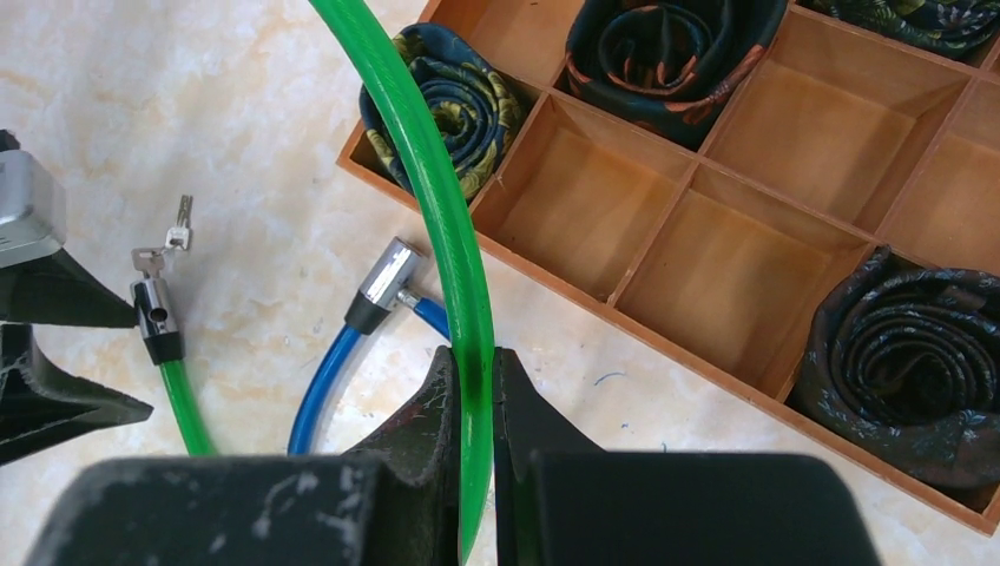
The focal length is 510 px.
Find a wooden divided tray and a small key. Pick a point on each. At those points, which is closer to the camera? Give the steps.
Wooden divided tray: at (699, 244), depth: about 28.0 cm
Small key: at (178, 235), depth: about 36.6 cm
Depths: 28.0 < 36.6
Closer: wooden divided tray
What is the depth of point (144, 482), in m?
0.03
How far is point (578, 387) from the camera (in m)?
0.29
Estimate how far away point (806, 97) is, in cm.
27.4
